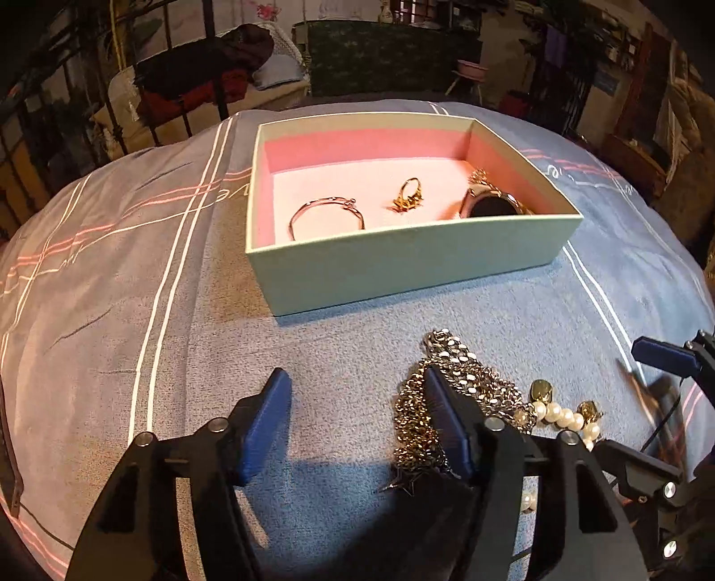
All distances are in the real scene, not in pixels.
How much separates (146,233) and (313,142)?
0.578ft

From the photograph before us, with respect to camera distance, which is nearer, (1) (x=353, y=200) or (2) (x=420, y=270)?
(2) (x=420, y=270)

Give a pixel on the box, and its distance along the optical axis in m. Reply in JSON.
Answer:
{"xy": [402, 264], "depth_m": 0.129}

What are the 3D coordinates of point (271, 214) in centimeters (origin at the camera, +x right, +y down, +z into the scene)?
(-5.9, -6.0, 17.6)

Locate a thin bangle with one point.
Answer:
(325, 217)

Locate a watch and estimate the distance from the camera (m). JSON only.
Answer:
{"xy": [491, 206], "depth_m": 0.156}

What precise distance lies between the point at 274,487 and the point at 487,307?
143mm

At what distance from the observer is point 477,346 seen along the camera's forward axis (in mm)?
132

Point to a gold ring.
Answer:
(409, 194)

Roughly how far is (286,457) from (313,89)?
2.521 meters

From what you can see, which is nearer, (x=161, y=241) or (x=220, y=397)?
(x=220, y=397)

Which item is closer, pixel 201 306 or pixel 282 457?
pixel 282 457

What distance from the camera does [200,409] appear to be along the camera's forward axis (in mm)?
110

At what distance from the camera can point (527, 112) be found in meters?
1.301

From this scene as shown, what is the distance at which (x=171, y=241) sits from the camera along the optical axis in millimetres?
190

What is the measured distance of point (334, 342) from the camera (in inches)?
5.21

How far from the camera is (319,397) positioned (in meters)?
0.116

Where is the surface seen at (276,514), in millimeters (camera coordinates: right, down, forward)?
(-33, 88, 85)

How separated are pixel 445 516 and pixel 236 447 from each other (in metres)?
0.088

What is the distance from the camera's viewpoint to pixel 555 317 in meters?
0.143

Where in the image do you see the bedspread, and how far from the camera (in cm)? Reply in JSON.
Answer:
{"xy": [133, 313], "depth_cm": 14.8}

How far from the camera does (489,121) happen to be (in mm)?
327
